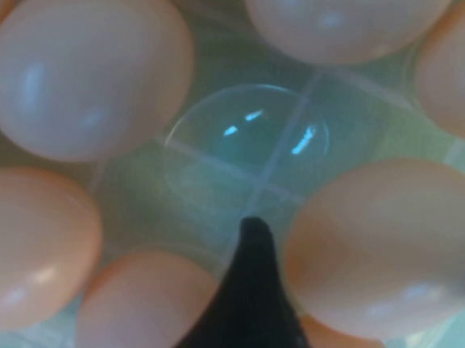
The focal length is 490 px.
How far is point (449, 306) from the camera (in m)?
0.120
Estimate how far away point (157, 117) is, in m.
0.123
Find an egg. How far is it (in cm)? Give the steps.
Pixel: (342, 13)
Edge pixels: (249, 12), (442, 12)
Size in the image = 442 - 249 = 193 px
True size ~ 4.4 cm
Distance from the camera = focal length * true size / size in the image = 490 * 4.4 / 193 = 11.2 cm
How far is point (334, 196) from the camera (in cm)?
13.3
